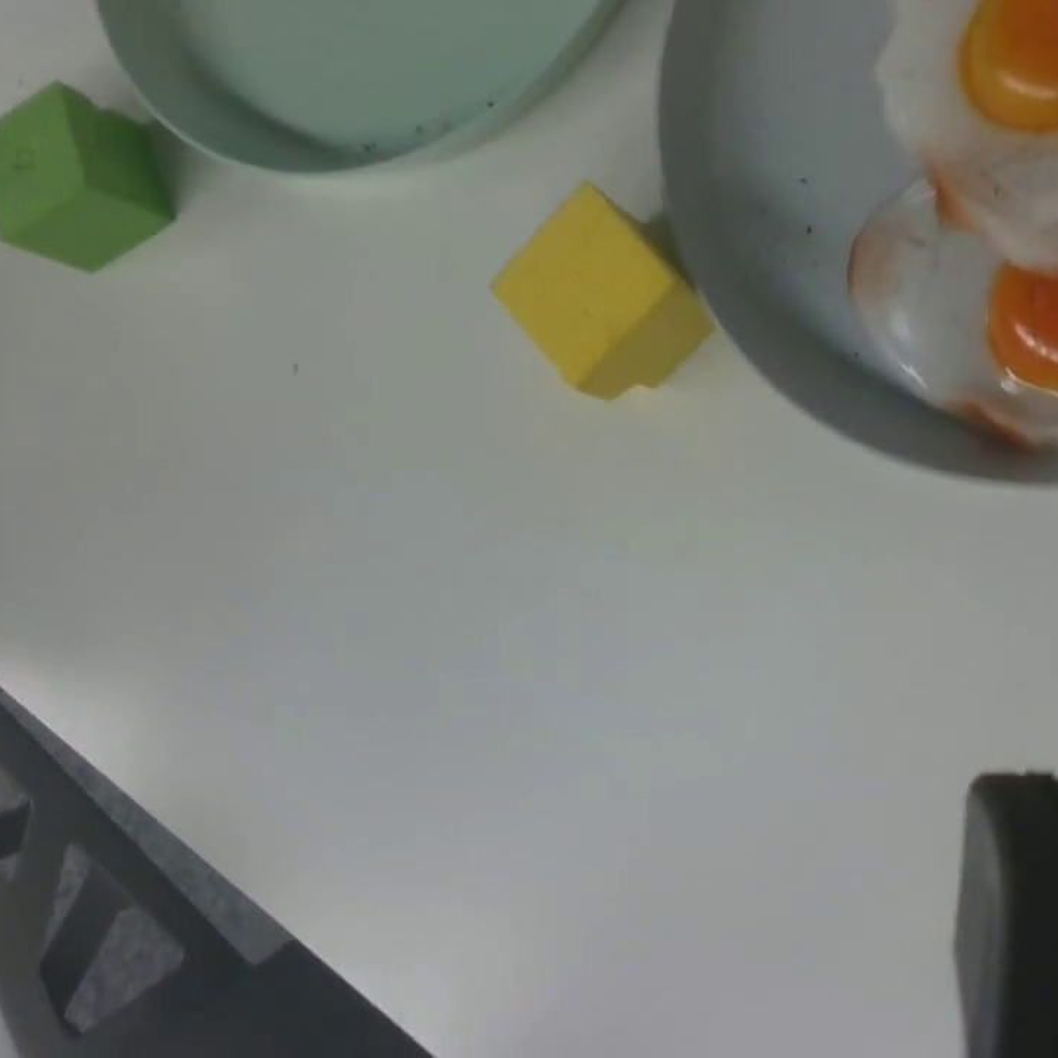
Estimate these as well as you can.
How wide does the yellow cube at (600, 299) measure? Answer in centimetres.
Looks like 4.8cm.
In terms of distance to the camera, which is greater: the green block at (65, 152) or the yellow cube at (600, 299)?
My answer is the green block.
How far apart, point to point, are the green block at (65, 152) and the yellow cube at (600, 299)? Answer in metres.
I'd say 0.173m.
